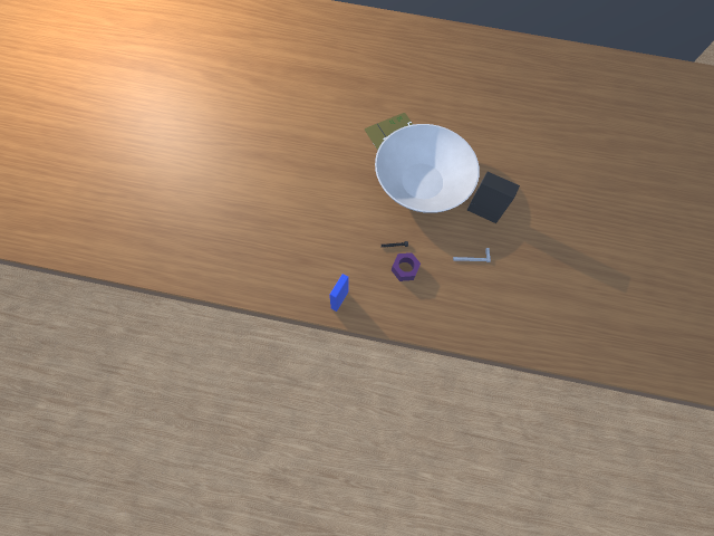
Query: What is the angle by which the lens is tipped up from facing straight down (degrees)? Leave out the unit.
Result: 22
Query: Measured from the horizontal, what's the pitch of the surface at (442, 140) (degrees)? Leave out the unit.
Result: 48
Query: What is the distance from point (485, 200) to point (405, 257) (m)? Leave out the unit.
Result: 0.156
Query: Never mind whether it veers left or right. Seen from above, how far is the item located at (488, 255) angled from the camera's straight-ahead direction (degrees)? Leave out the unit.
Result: 87
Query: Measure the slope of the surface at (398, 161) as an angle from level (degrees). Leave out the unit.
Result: 35
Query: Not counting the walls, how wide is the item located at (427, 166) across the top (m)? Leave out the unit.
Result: 0.165
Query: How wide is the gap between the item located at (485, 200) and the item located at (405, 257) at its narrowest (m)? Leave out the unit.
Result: 0.133
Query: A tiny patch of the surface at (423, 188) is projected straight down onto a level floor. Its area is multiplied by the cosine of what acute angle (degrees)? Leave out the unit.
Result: 0
